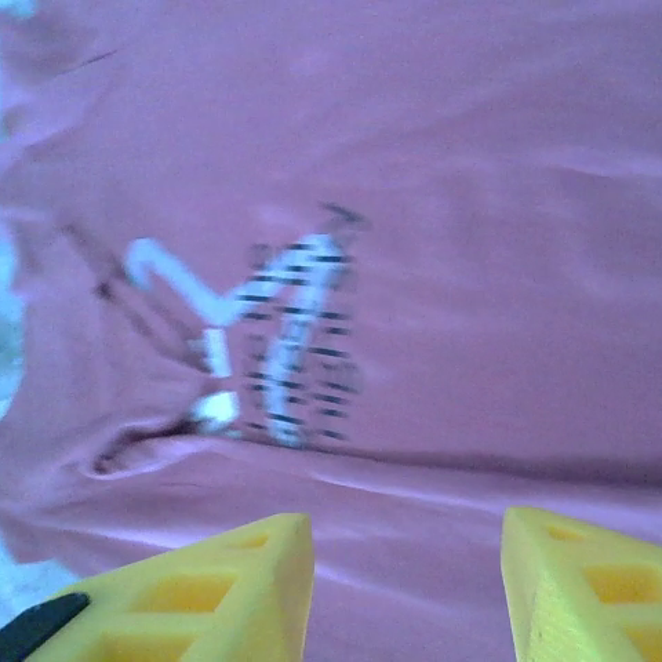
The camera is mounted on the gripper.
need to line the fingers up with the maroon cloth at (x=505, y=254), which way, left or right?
right
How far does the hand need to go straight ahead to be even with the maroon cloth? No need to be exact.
around 4 inches
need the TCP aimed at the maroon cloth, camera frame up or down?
up
